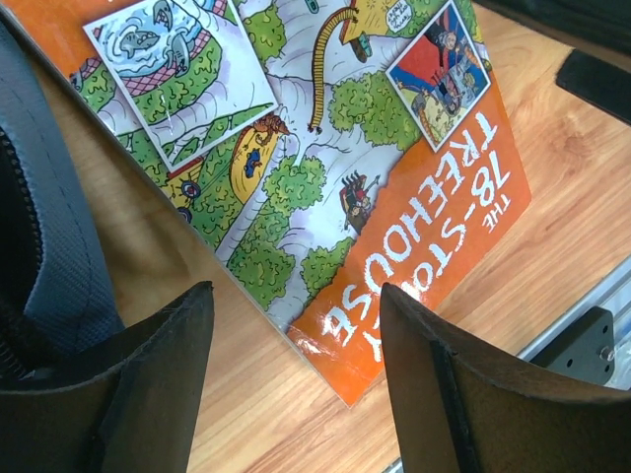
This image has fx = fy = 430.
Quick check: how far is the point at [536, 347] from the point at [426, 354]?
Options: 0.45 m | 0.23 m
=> 0.23 m
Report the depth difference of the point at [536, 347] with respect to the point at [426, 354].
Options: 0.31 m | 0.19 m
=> 0.19 m
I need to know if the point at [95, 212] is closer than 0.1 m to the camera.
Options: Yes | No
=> No
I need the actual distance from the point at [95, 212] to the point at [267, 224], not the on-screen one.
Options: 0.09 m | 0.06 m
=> 0.06 m
